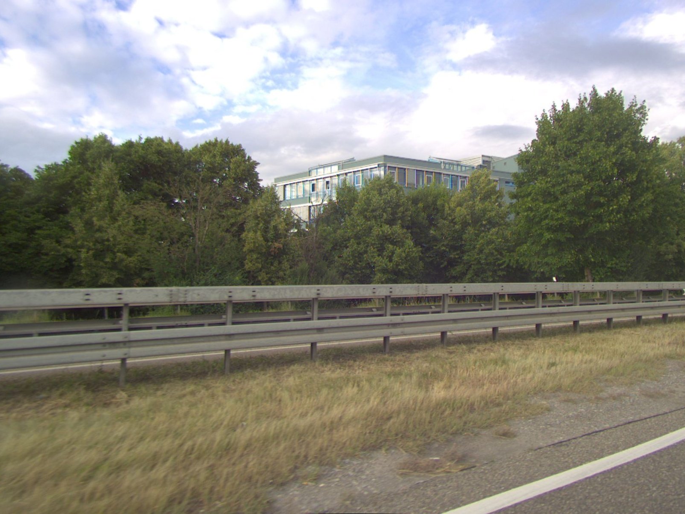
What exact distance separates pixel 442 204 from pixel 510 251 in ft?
32.0

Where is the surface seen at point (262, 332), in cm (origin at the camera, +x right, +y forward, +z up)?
(-111, 590, -100)

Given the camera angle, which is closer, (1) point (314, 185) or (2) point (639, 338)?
(2) point (639, 338)

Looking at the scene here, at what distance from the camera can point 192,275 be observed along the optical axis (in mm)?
17704

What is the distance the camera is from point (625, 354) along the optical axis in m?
6.68

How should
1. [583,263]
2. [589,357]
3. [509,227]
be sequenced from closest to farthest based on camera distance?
[589,357]
[583,263]
[509,227]

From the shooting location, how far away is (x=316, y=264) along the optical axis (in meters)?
20.5

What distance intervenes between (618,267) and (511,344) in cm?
2776

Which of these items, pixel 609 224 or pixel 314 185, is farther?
pixel 314 185

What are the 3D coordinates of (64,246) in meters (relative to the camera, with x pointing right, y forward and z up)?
(-15.99, 24.91, 0.59)

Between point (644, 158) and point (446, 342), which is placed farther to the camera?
point (644, 158)

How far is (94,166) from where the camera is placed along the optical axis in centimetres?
2839

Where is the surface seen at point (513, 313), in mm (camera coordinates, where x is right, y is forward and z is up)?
(3412, 8234, -1075)

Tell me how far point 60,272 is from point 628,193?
3566 cm

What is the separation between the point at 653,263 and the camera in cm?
3539

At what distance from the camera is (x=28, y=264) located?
25.3m

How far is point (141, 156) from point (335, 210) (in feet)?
57.6

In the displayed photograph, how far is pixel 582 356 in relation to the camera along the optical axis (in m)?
6.46

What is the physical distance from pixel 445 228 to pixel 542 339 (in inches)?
1173

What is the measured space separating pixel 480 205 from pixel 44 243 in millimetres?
30976

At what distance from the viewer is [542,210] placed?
2620 centimetres

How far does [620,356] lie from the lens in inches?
257

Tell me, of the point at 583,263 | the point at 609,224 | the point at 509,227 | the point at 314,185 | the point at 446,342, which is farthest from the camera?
the point at 314,185
